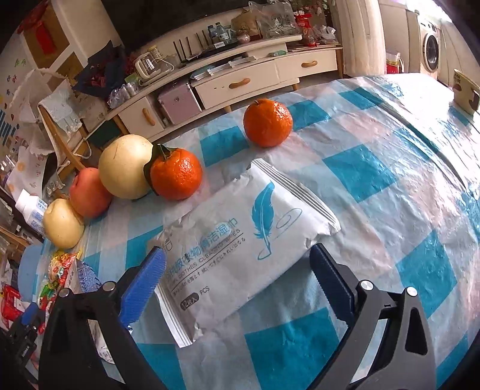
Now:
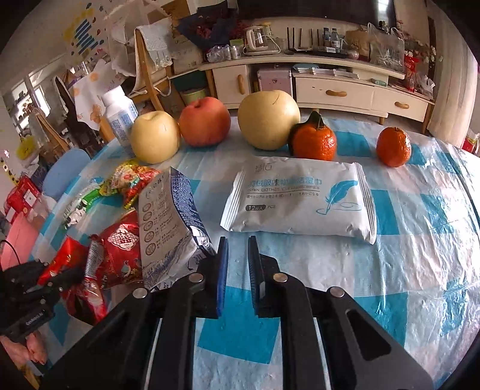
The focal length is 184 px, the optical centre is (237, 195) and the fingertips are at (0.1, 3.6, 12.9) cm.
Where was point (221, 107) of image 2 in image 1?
[92, 175]
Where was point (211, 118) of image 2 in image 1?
[86, 190]
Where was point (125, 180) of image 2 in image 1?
[55, 273]
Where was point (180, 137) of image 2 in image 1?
[79, 215]
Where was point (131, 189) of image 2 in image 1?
[60, 279]
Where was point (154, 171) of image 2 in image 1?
[71, 256]
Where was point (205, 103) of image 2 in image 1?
[81, 177]
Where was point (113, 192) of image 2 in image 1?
[54, 284]
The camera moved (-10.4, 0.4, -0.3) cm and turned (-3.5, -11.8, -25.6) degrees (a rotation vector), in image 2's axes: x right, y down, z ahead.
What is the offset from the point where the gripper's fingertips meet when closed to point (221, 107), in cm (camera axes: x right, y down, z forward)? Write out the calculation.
Match in image 1: (92, 175)
Lens distortion: too large to triangulate
Depth ≈ 23.6 cm
Right of the camera ≈ -2.2 cm
Down from the camera ≈ -12.4 cm
From the fingertips = (right, down, depth) − fingertips = (-2.2, -12.4, 23.6) − (0.1, 3.6, 12.9) = (-2.3, -16.0, 10.7) cm
If I closed now, would that point be between the fingertips? no
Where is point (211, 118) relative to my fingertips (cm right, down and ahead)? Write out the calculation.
Match in image 1: (86, 190)
Lens distortion: too large to triangulate
Depth ≈ 23.0 cm
Right of the camera ≈ -3.5 cm
Down from the camera ≈ -10.4 cm
From the fingertips = (right, down, depth) − fingertips = (-3.5, -10.4, 23.0) − (0.1, 3.6, 12.9) = (-3.6, -14.0, 10.1) cm
If I closed now, would that point be between the fingertips? no
